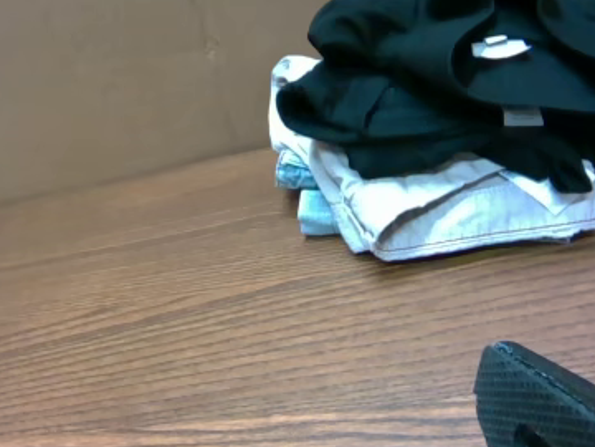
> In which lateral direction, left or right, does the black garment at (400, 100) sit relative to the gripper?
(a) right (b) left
a
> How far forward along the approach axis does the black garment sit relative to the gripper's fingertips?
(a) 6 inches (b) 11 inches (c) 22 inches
b
